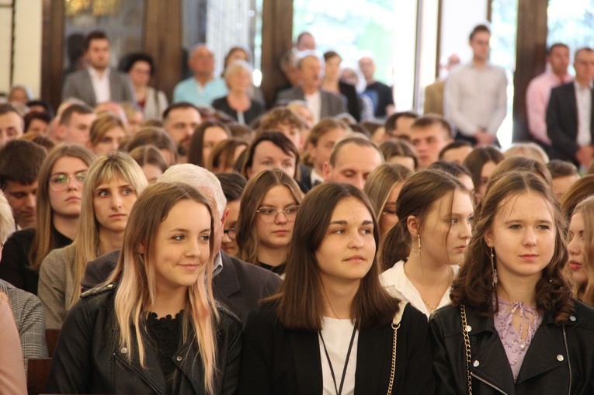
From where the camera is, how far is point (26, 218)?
29.1ft

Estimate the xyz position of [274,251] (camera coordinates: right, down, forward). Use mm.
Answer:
(-107, 257, 7482)

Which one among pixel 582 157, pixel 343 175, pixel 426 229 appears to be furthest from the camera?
pixel 582 157

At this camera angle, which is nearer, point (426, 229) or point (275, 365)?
point (275, 365)

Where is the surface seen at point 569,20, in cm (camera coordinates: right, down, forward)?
(334, -217, 1937)

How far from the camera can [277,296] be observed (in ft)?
17.8

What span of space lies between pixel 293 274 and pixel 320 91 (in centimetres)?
1208

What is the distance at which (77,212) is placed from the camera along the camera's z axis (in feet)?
26.2

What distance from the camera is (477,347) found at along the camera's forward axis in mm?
5235

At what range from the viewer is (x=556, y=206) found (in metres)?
5.61

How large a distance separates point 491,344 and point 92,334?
4.31 feet

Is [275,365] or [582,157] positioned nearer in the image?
[275,365]

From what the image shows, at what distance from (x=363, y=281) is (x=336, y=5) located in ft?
50.9

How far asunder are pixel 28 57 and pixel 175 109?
5594 mm

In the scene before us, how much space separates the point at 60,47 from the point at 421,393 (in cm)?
1444

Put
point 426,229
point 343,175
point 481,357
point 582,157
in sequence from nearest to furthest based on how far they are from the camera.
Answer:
point 481,357, point 426,229, point 343,175, point 582,157

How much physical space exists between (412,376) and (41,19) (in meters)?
14.3

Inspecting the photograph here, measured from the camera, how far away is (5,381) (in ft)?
16.0

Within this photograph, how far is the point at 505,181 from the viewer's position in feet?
18.3

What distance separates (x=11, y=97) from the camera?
1753 cm

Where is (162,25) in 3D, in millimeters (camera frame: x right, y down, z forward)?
(-1634, -2097, 19210)

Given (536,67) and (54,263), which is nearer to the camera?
(54,263)

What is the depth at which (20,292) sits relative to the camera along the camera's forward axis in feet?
19.6
